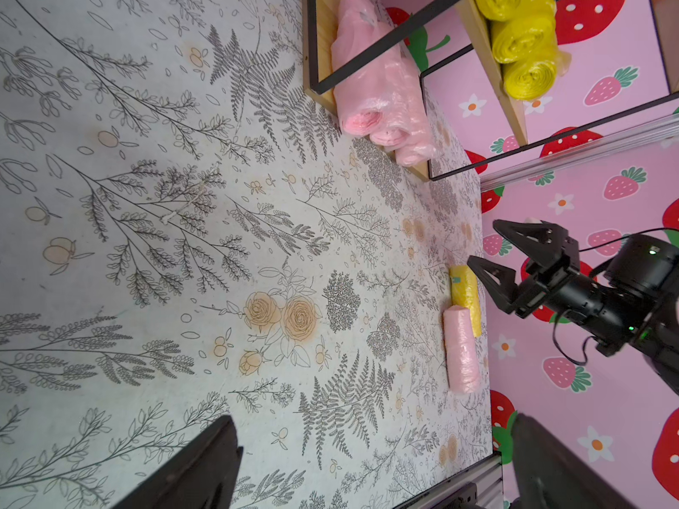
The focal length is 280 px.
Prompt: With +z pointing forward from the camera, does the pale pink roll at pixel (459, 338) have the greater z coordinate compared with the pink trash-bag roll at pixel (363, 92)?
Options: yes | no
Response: yes

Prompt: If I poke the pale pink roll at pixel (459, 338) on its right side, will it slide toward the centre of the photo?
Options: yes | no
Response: yes

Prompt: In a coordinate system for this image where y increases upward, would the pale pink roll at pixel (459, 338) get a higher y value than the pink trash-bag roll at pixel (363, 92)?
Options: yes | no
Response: no

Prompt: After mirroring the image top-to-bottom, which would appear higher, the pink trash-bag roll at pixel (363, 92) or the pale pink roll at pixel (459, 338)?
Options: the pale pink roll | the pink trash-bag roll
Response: the pale pink roll

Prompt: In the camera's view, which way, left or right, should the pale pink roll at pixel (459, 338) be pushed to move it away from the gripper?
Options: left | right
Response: right

